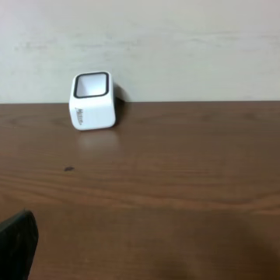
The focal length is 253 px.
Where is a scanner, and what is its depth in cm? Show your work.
Location: (93, 102)
Edge pixels: (68, 102), (117, 99)
Span in pixels = √((117 − 68)² + (102 − 99)²) = 49 px
Real span ≈ 9.5 cm
Depth = focal length × real span / span in pixels = 253 × 9.5 / 49 = 49.1 cm
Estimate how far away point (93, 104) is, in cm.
48.8
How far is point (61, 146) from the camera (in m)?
0.471
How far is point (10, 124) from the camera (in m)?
0.566
